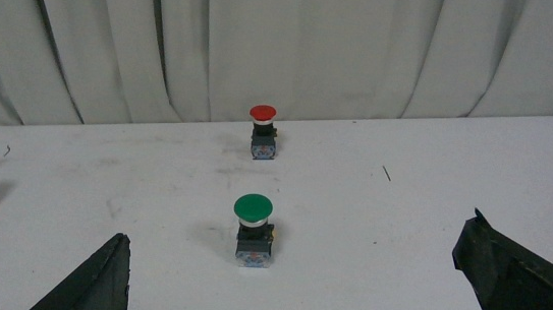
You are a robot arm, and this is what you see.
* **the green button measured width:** 3.8 centimetres
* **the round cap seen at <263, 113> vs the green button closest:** the green button
